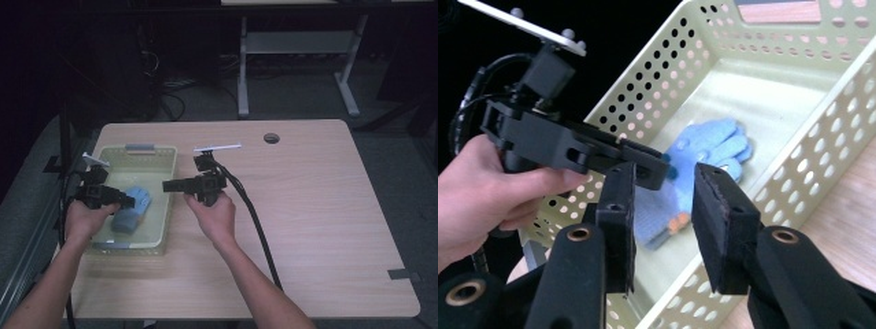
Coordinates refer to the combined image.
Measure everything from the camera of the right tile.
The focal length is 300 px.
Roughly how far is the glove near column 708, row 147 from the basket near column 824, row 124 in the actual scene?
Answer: The segment joining the glove near column 708, row 147 and the basket near column 824, row 124 has a length of 118 mm.
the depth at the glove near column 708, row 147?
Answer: From the lens, the glove near column 708, row 147 is about 278 mm away.
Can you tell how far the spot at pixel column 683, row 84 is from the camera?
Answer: Looking through the camera, the spot at pixel column 683, row 84 is about 349 mm away.
